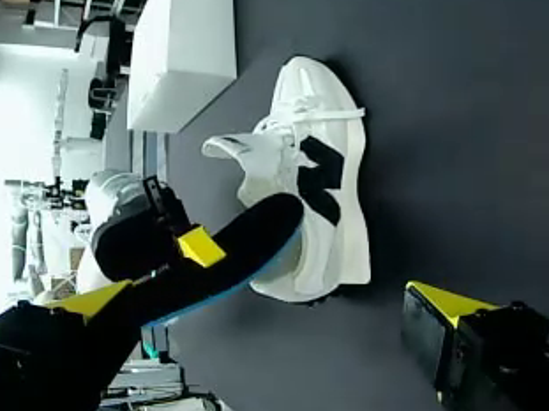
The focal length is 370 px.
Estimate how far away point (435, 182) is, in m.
0.32
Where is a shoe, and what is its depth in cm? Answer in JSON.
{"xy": [306, 147], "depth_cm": 39.4}
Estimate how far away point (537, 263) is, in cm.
22.9
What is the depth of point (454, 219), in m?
0.30
